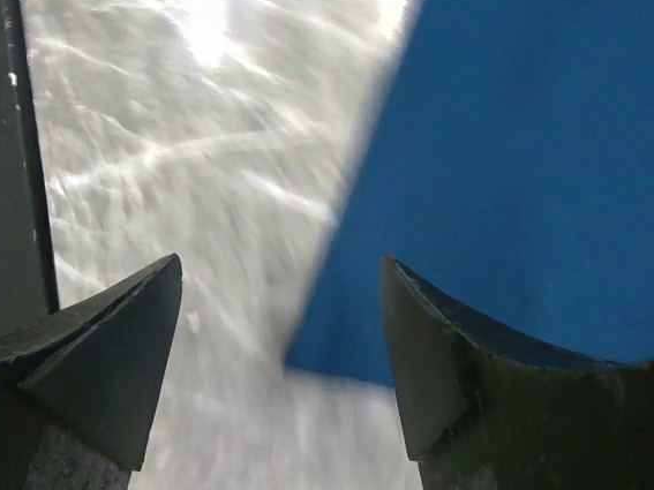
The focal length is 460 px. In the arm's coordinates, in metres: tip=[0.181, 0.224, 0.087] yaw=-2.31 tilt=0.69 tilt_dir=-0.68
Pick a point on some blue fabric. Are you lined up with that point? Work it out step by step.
Blue fabric: at (504, 183)
Where the gripper would land if it went straight down: (293, 218)
Gap right in the image ≈ 0.100 m
Gap up in the image ≈ 0.018 m
Image right, in the arm's axes = (cos(yaw), sin(yaw)) = (cos(-2.31), sin(-2.31)) = (-0.674, -0.739)
Image up, in the arm's axes = (-sin(yaw), cos(yaw)) = (0.739, -0.674)
Move = gap right × image right + gap up × image up = 0.100 × (-0.674, -0.739) + 0.018 × (0.739, -0.674) = (-0.054, -0.086) m
New position = tip + move = (0.181, 0.224) + (-0.054, -0.086) = (0.127, 0.138) m
Length of the move = √((-0.054)² + (-0.086)²) = 0.102 m
Lined up (within 0.02 m)? 0.102 ≥ 0.02, so no
